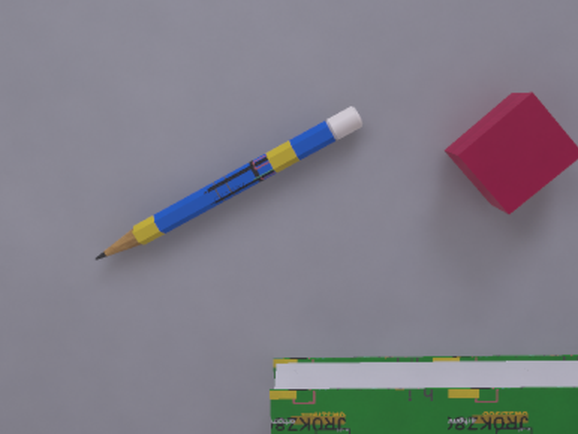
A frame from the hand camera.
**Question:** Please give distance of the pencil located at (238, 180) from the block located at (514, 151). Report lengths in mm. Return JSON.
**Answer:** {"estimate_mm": 105}

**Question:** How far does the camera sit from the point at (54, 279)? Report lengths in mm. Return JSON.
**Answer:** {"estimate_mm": 230}

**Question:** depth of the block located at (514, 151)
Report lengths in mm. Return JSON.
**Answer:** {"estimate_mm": 193}

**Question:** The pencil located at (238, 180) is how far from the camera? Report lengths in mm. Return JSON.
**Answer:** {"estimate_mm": 209}

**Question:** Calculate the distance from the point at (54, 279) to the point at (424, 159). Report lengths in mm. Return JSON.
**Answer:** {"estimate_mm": 168}

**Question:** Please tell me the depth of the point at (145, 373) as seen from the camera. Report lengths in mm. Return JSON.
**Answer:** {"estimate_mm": 239}

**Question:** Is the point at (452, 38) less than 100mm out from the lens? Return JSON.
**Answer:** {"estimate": false}

